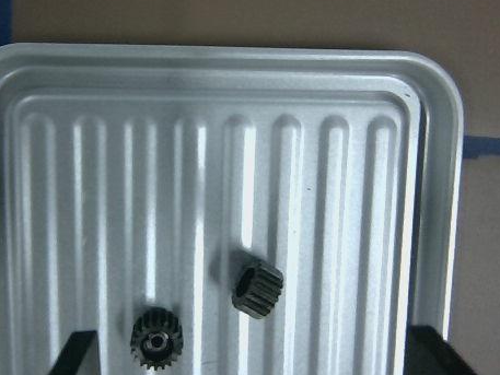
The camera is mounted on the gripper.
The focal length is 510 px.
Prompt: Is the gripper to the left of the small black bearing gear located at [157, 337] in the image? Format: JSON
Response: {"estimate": false}

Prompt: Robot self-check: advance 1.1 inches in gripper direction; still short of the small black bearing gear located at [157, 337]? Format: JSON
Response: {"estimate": true}

